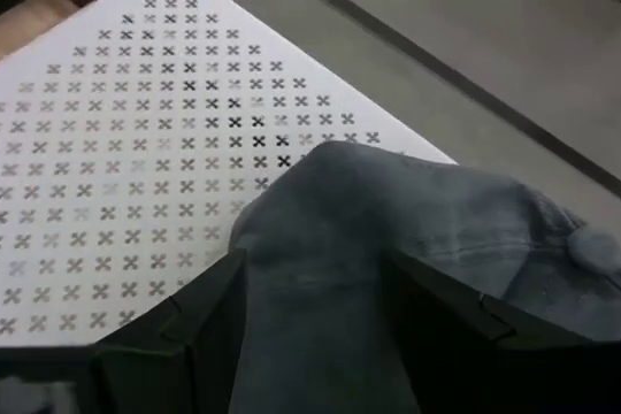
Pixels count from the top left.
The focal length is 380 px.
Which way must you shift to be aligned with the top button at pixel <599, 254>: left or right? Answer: right
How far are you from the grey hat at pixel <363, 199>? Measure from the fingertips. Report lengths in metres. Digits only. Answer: 0.027
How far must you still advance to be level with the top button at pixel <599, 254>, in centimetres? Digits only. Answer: 0.6
